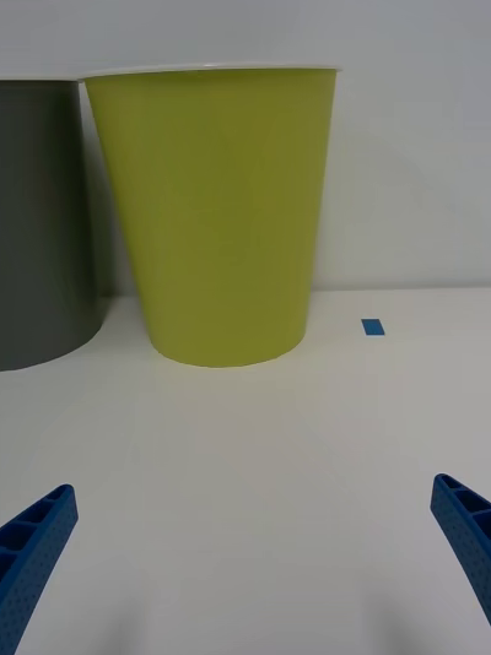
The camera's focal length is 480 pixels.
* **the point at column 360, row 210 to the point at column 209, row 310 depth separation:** 14.8 centimetres
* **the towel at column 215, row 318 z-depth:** not found
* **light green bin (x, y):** column 217, row 206
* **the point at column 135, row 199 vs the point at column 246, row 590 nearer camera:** the point at column 246, row 590
